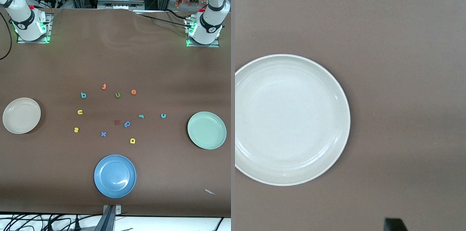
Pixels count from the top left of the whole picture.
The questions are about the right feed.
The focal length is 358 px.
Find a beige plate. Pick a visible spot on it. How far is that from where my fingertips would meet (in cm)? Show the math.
Where the fingertips would meet: at (282, 225), depth ≈ 16.4 cm
Beige plate: at (283, 120), depth ≈ 54.3 cm
Forward = object depth − fingertip depth = 54.3 − 16.4 = 37.9 cm
Right of the fingertips ≈ -2.3 cm
Down from the fingertips ≈ -2.3 cm
Total distance = √(forward² + right² + down²) = √(37.9² + (-2.3)² + (-2.3)²) = 38.0 cm
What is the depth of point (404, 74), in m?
0.536
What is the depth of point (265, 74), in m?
0.530
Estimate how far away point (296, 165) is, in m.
0.552
